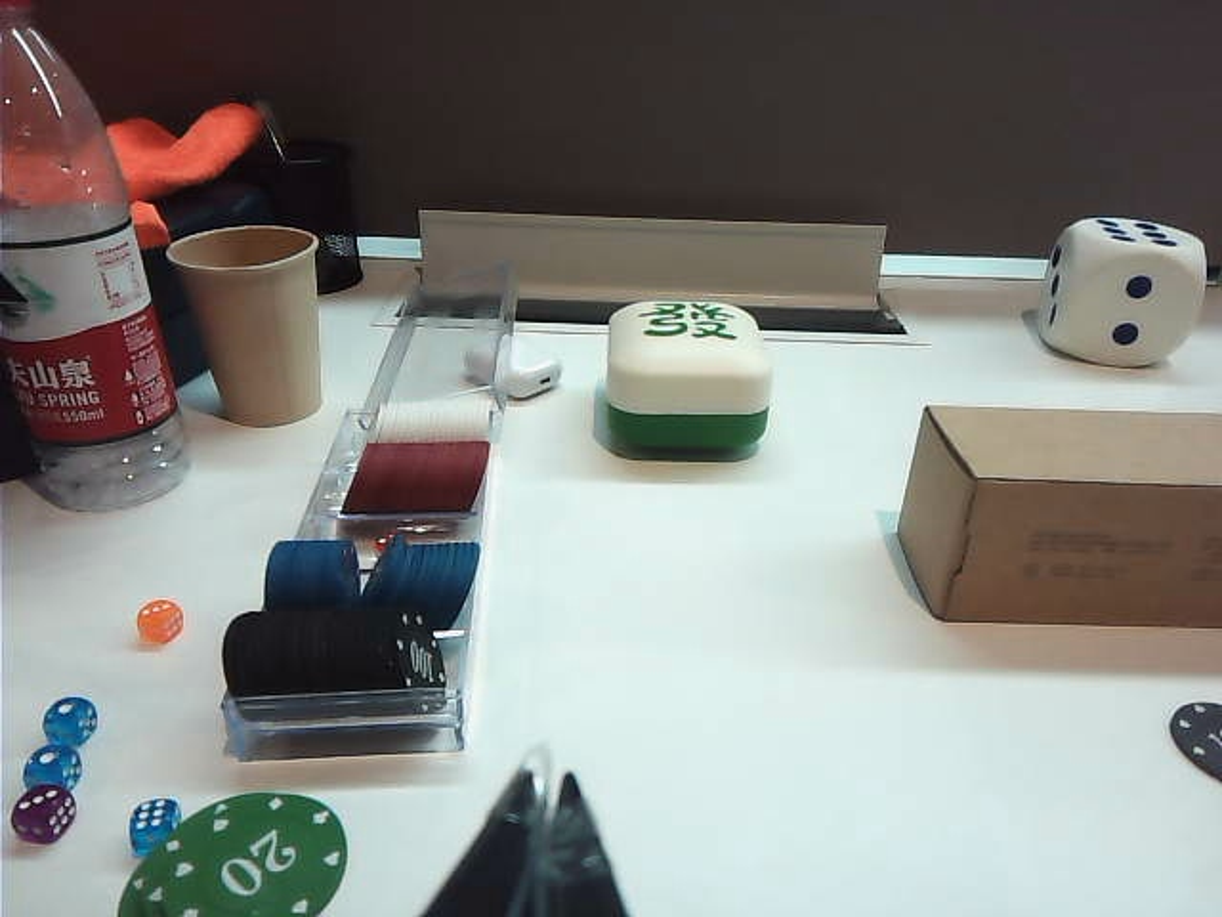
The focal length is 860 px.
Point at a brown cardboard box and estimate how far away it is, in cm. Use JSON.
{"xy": [1045, 516], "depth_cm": 33.1}
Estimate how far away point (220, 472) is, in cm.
44.1
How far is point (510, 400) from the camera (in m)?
0.52
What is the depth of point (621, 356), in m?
0.45
